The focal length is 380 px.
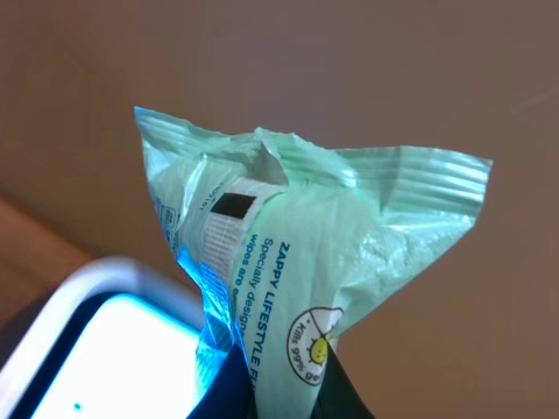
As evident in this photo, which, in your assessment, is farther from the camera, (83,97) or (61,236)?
(61,236)

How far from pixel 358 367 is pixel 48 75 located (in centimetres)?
28.1

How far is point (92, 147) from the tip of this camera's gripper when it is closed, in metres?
0.15

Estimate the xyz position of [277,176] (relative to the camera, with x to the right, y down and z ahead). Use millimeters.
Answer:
(0, -8, 86)

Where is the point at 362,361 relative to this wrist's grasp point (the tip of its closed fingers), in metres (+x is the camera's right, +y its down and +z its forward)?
(0.064, 0.084, 0.198)

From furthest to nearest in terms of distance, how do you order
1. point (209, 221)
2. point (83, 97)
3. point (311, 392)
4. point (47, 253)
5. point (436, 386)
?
point (436, 386) > point (47, 253) > point (83, 97) > point (209, 221) > point (311, 392)

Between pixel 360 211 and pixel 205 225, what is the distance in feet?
0.11

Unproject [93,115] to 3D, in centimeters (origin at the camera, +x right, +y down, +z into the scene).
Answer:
(-8.9, -4.5, 18.2)

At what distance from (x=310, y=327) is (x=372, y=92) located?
13.5 centimetres

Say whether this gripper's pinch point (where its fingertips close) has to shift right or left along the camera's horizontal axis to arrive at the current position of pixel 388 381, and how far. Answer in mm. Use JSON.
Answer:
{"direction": "right", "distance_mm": 90}

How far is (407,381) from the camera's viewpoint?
310 mm

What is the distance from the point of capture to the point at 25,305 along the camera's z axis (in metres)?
0.19

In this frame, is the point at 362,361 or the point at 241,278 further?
the point at 362,361

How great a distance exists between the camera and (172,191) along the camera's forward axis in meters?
0.10

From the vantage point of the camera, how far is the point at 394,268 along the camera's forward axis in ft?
0.24

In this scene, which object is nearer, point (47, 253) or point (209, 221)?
point (209, 221)

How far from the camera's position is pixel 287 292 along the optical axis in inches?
2.70

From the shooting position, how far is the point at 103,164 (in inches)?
7.74

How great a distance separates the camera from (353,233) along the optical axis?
7.2 centimetres

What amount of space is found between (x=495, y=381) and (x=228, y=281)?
320 millimetres

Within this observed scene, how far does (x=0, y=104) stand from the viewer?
17.8cm

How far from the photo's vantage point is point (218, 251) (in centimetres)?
7.8

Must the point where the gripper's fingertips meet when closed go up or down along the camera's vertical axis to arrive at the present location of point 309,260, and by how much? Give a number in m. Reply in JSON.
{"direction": "up", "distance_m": 0.025}

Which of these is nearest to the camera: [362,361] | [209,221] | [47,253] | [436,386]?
[209,221]

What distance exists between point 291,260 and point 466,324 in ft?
0.77

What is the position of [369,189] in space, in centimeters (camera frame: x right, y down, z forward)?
(2.0, -0.4, 8.3)
